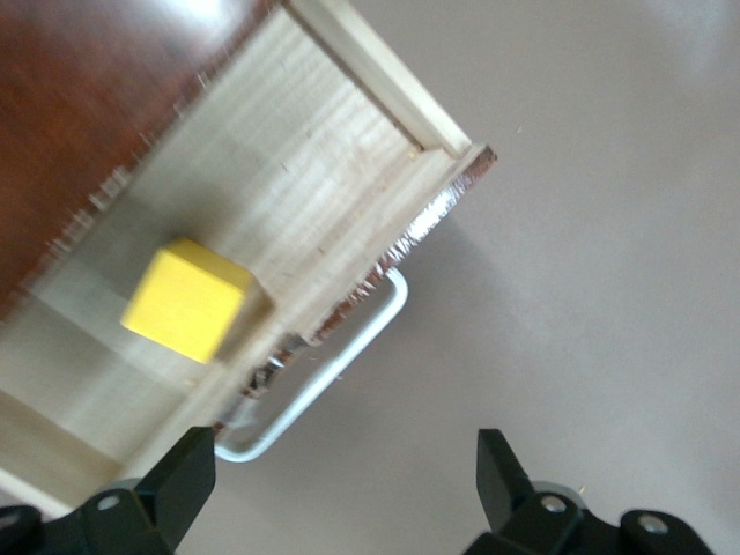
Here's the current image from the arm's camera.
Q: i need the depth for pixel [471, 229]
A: 43 cm
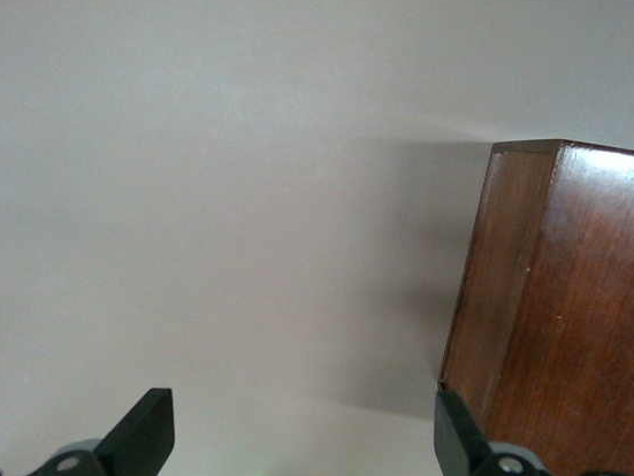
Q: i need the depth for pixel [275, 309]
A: 64 cm
